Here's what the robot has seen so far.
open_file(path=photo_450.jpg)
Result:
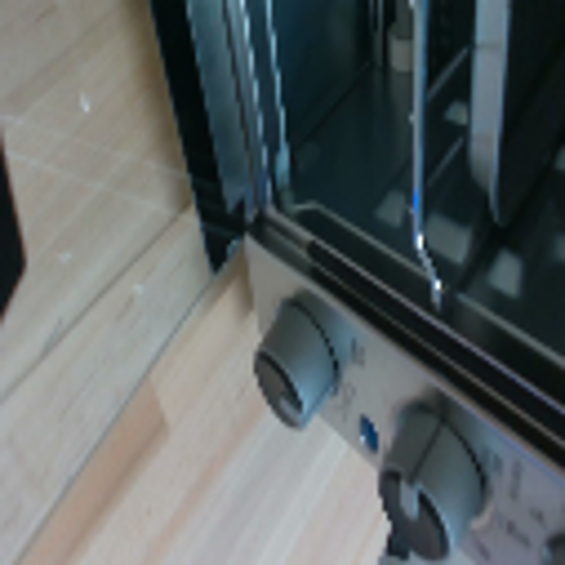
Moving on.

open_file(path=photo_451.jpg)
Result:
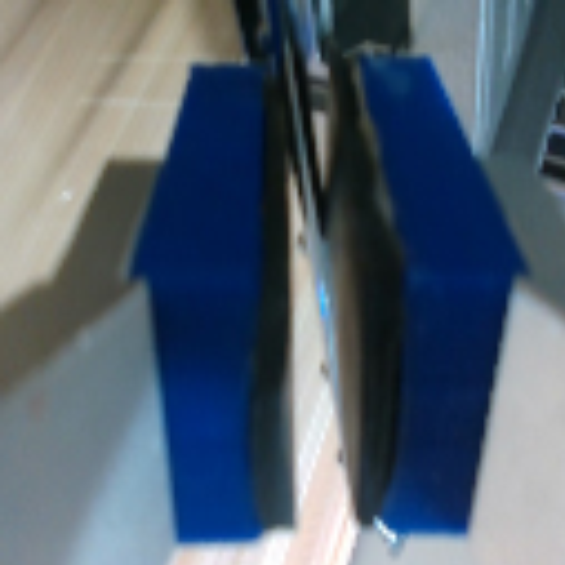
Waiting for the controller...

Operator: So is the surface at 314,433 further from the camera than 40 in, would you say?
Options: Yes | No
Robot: No
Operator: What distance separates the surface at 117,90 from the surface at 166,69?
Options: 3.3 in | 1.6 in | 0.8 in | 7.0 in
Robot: 0.8 in
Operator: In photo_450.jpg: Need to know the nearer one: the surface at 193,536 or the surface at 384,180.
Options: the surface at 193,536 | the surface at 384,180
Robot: the surface at 384,180
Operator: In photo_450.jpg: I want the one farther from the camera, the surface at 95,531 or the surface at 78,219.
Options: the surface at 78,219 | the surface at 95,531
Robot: the surface at 95,531
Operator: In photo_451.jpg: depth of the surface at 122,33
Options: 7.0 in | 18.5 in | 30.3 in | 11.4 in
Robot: 7.0 in
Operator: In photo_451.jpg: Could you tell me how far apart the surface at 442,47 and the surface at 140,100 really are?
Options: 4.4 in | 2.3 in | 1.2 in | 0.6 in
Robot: 4.4 in
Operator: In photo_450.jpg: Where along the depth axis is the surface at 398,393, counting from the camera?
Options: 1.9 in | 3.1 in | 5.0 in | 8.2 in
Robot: 8.2 in
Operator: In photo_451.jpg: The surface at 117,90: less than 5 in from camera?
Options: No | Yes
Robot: No
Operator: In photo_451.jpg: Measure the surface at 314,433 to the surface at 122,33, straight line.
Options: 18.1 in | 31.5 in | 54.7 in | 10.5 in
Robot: 10.5 in
